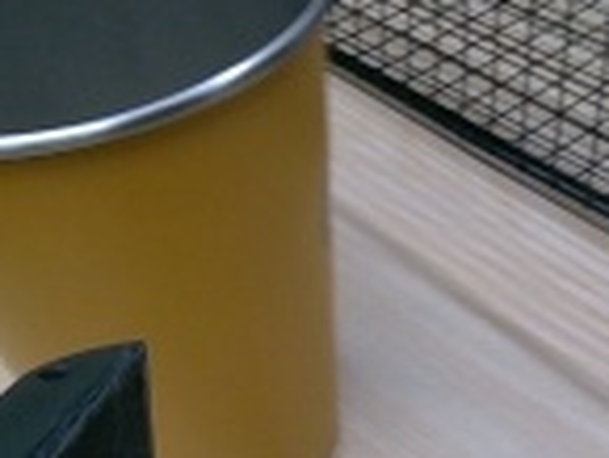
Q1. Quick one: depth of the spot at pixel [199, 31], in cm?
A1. 19.6

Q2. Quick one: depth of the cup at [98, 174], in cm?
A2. 12.8

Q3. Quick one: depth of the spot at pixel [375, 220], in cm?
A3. 27.7

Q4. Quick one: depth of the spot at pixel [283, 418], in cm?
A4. 18.5

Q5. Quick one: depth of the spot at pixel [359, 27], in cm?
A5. 36.4

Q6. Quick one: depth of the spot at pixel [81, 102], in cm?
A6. 20.5

